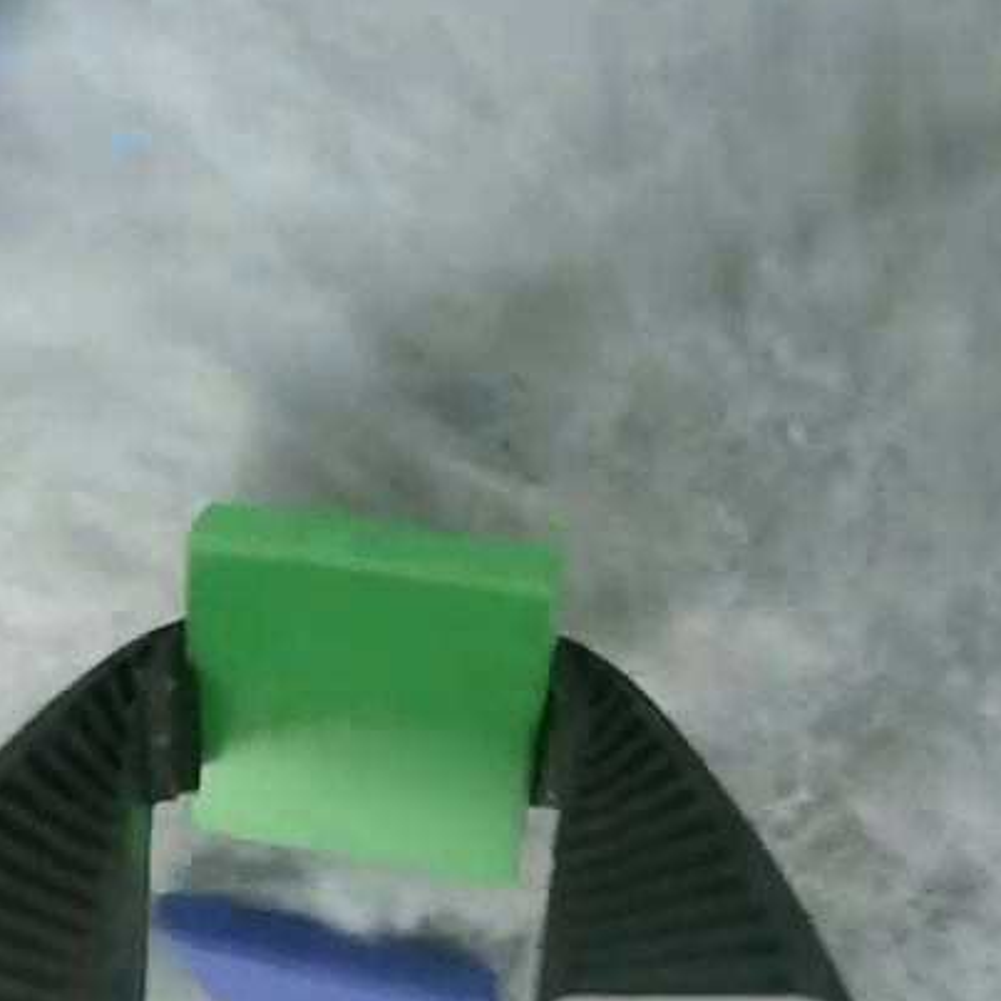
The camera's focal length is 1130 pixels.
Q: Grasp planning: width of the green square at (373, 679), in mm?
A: It's about 36 mm across.
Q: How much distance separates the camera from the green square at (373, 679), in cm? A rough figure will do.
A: Roughly 11 cm from the viewpoint.
